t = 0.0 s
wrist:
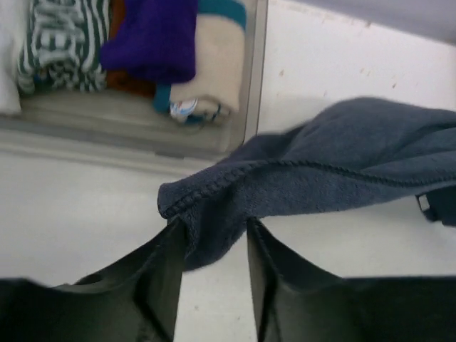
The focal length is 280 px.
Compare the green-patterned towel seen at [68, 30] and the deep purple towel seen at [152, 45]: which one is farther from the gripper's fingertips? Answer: The green-patterned towel.
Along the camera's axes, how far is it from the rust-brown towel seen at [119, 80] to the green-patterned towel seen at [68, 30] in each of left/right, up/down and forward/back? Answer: Left: 4.2 cm; up: 4.4 cm; back: 4.7 cm.
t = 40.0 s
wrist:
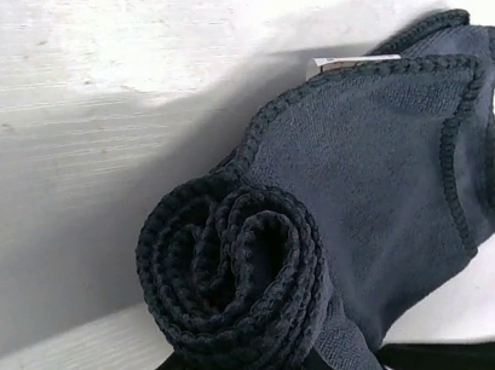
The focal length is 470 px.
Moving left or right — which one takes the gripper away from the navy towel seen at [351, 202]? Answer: Left.
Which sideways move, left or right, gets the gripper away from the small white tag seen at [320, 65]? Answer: Left.
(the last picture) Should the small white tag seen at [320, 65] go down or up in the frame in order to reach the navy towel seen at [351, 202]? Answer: Down.
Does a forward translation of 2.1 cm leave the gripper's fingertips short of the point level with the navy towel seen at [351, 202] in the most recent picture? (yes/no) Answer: Yes.
